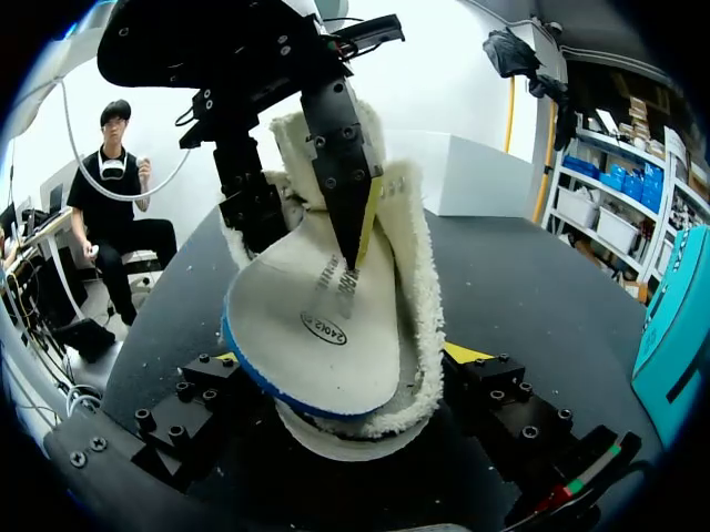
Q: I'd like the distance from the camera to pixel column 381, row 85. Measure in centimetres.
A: 123.0 cm.
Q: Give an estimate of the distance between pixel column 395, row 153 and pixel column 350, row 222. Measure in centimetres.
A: 43.7 cm.
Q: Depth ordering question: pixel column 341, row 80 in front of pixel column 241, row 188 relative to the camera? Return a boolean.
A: True
